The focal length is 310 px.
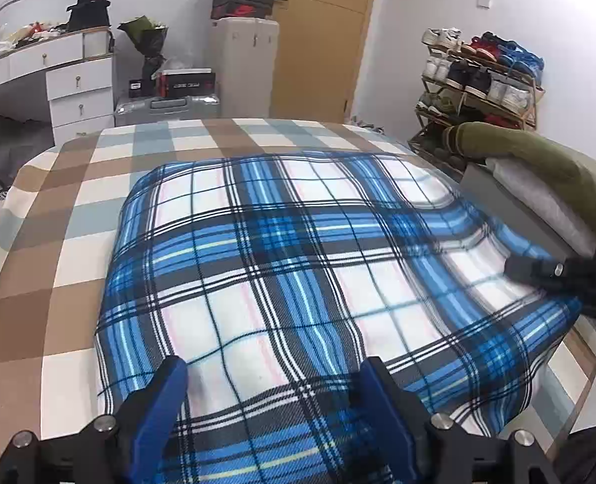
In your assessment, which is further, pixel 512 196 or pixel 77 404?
pixel 512 196

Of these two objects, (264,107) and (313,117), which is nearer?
(264,107)

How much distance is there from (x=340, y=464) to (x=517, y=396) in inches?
4.19

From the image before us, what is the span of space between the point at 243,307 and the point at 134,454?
0.239 feet

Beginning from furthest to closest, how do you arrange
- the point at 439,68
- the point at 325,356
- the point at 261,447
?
the point at 439,68 → the point at 325,356 → the point at 261,447

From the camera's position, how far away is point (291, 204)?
6.72 inches

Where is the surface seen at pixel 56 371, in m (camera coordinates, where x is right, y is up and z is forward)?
(-0.130, -0.065, 0.116)

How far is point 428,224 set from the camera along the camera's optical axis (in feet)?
0.65

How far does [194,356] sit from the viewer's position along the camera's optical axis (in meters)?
0.10

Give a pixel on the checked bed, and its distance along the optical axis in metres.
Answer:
[38,264], 0.173 metres

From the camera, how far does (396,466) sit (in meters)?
0.06

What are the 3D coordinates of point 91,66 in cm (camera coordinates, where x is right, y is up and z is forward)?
(-87.2, 82.8, 96.6)

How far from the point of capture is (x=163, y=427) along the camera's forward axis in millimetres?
71

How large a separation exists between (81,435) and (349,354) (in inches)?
3.85

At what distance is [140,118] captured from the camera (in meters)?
1.05

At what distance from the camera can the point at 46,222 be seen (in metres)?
0.21

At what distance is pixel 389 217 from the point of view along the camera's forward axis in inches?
7.34

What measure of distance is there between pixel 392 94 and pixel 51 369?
245.1 centimetres
